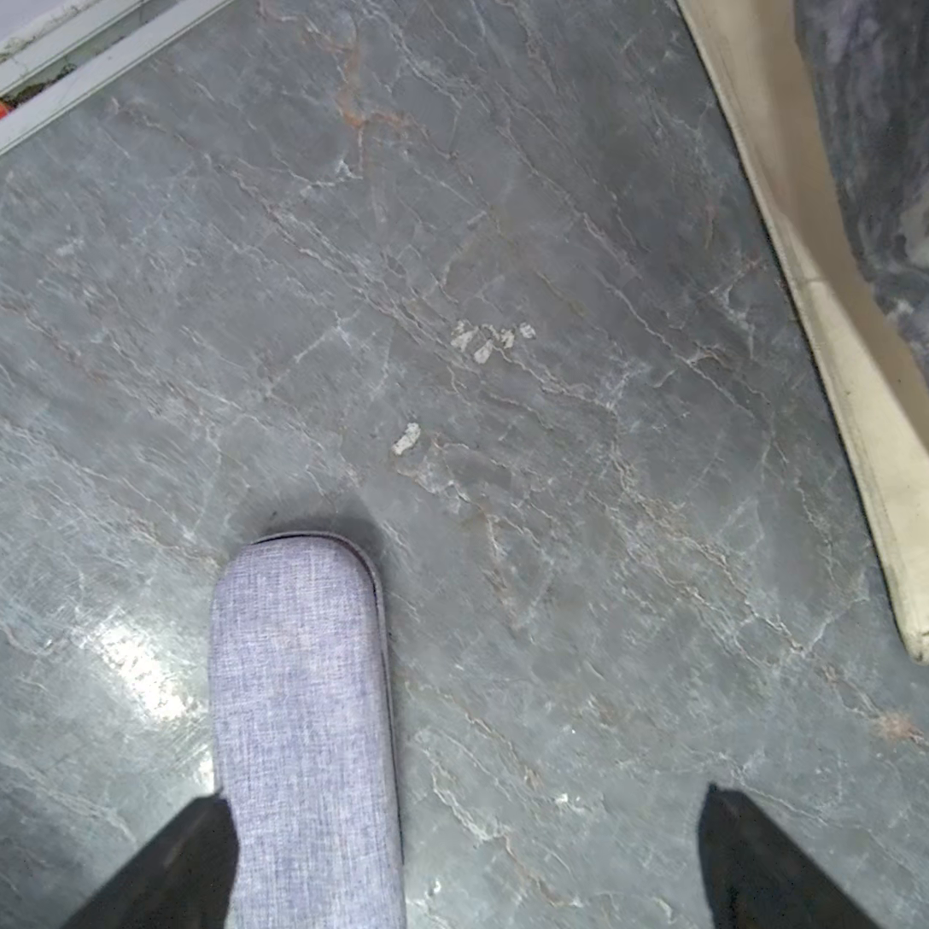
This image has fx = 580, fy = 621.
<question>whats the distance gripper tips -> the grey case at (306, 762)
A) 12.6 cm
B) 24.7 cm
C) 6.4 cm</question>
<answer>A</answer>
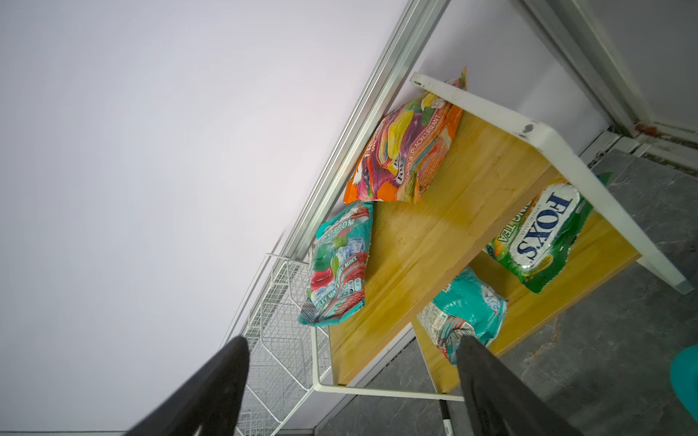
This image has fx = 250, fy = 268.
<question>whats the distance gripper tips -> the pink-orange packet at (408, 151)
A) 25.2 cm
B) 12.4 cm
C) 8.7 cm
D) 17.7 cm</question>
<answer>D</answer>
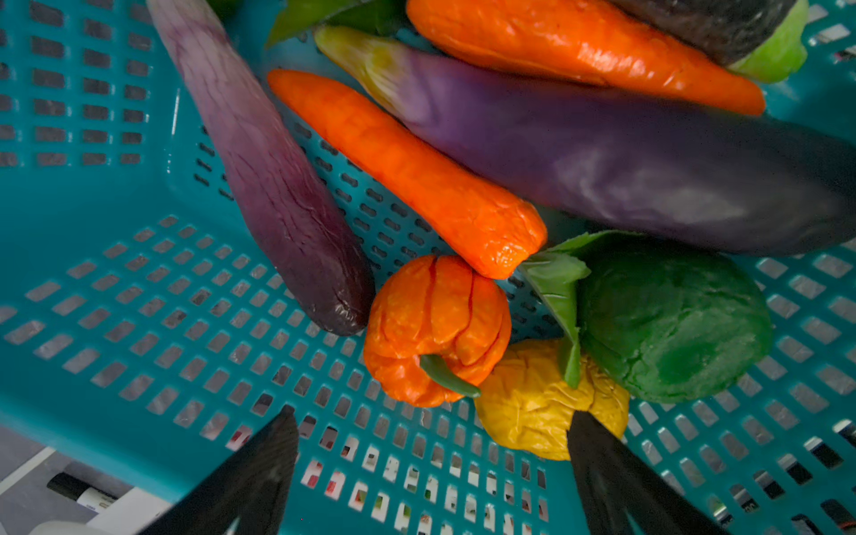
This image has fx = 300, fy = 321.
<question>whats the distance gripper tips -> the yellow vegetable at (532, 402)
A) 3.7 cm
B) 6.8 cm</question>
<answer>B</answer>
